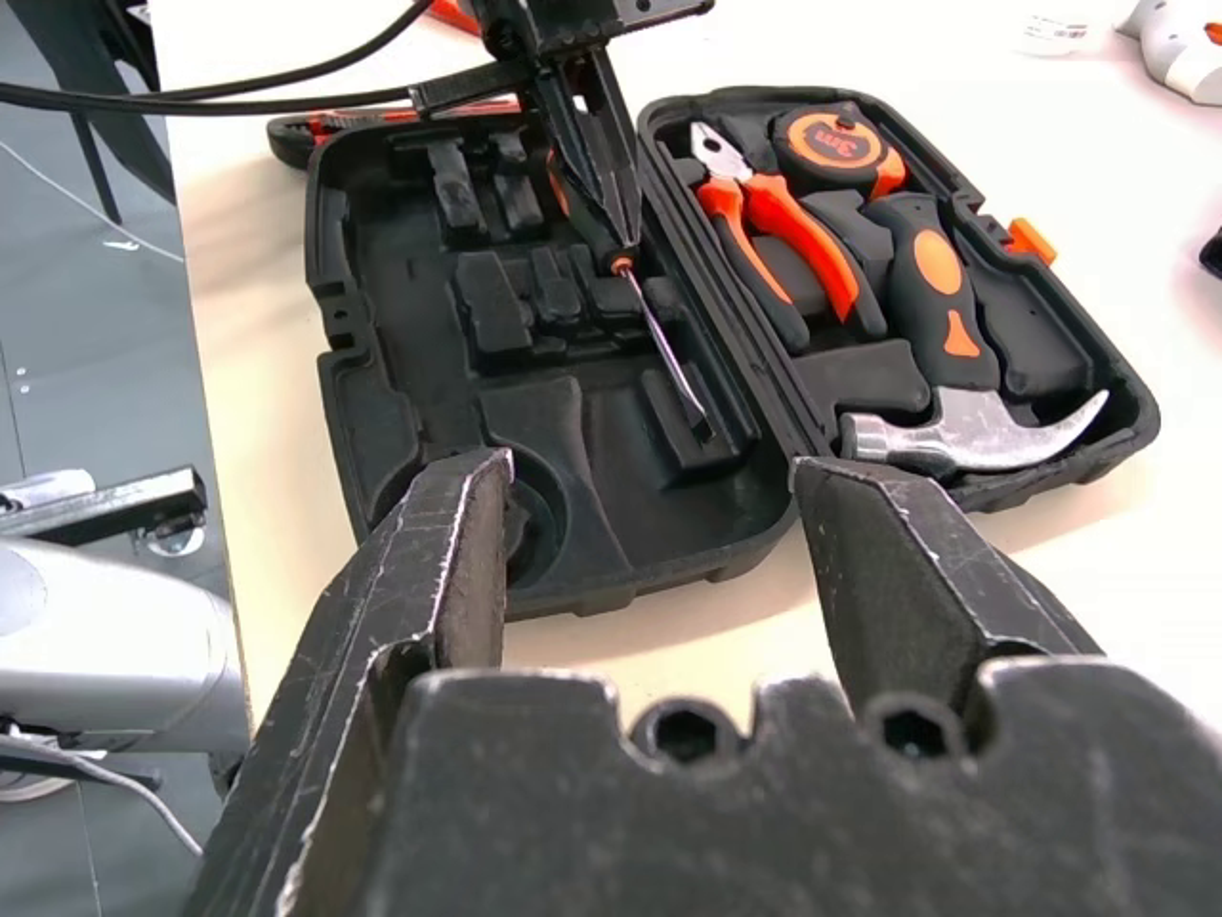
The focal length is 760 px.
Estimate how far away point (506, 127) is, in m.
0.351
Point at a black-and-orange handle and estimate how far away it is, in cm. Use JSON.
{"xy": [930, 297], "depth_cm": 30.1}
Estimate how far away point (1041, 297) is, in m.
0.315
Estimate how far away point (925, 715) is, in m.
0.062
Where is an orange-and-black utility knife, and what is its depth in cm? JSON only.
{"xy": [739, 199], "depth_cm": 32.6}
